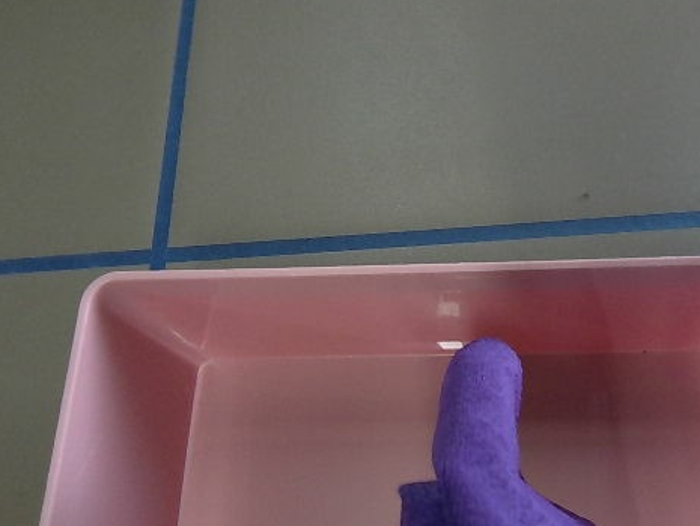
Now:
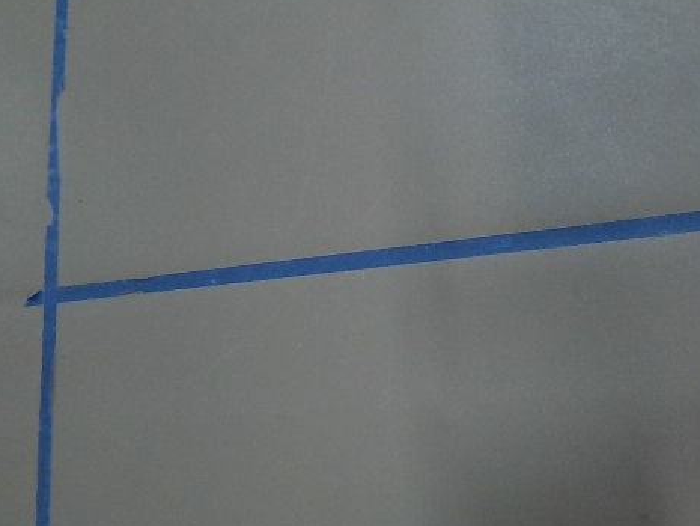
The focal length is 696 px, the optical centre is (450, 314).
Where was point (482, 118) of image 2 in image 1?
out of view
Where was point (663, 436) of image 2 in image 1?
[52, 426]
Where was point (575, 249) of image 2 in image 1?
[24, 275]
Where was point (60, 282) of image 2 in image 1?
out of view
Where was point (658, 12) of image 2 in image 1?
[129, 106]
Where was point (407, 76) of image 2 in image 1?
out of view
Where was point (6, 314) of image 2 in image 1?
out of view
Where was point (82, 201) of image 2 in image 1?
out of view
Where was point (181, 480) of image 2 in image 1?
out of view
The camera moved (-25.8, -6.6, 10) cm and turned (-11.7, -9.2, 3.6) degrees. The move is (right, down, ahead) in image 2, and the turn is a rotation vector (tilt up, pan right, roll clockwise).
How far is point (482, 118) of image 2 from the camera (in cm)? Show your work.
In image 1: out of view, so can't triangulate
Depth ≈ 37.3 cm
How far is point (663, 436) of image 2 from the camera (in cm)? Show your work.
In image 1: (52, 426)
Lens distortion: small
Corrected for the turn = (52, 426) rotated by (11.7, 9.2, -3.6) degrees = (196, 299)
Shift in x = 196 - 663 = -467 px
Pixels from centre = 196 - 450 = -254 px
Depth = (focal length · move right - pixels from centre · move ahead) / shift = (696 · (-25.8) - (-254) · 10) / (-467) = (-17956.8 - (-2540)) / (-467) = -15416.8 / (-467) = 33.0 cm
